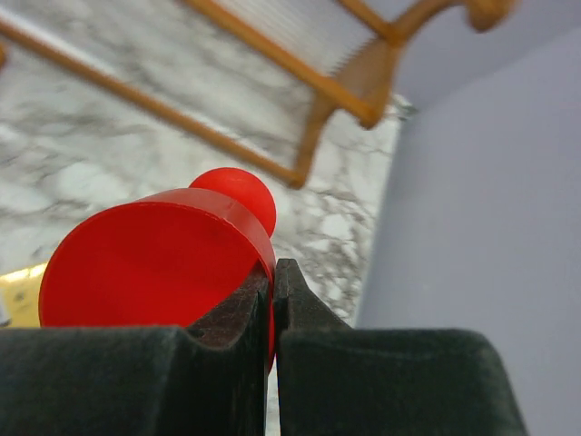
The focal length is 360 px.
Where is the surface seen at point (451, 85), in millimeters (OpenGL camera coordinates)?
(284, 239, -632)

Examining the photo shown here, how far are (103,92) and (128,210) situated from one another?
332mm

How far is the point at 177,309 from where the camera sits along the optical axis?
0.165m

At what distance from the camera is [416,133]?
685 mm

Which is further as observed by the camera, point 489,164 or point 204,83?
point 489,164

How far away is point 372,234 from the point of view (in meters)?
0.583

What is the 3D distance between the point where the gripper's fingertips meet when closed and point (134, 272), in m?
0.061

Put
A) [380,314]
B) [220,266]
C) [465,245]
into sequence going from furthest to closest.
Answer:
[380,314] > [465,245] > [220,266]

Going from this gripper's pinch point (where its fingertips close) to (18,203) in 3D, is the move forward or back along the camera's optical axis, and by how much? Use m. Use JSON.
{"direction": "forward", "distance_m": 0.194}

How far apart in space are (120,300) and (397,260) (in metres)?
0.497

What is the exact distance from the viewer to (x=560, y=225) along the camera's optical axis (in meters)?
0.397

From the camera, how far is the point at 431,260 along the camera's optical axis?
1.723 feet

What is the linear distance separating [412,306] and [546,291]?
6.91 inches

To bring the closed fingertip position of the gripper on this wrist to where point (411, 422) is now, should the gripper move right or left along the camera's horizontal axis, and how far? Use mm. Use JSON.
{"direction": "right", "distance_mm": 17}

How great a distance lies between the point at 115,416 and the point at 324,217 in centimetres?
51.0

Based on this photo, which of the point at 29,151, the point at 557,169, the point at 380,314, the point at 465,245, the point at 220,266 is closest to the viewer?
the point at 220,266

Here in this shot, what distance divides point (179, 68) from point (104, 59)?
0.086m

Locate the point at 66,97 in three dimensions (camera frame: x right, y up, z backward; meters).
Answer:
(-0.243, 0.131, -0.380)

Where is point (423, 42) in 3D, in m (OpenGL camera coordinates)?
(0.213, 0.287, -0.573)

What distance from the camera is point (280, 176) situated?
1.598ft

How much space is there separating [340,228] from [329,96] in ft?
0.754

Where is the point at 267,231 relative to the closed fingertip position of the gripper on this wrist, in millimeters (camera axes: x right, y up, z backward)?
(-12, 9, -129)

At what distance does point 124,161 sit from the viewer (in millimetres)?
401

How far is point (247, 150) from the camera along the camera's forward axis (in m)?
0.458

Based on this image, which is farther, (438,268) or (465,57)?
(465,57)

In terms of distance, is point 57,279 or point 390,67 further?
point 390,67

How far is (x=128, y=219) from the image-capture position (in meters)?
0.142
